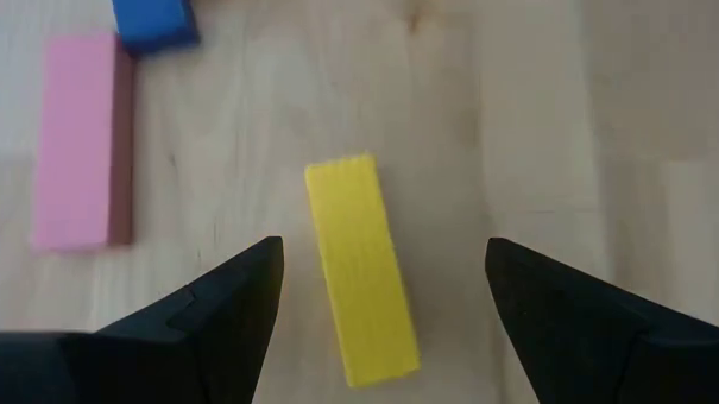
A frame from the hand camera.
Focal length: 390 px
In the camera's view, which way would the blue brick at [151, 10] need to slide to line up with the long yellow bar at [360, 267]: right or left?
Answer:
Right.
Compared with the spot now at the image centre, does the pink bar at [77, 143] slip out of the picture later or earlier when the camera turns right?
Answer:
Earlier.
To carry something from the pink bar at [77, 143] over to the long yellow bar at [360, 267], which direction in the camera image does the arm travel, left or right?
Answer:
Right.
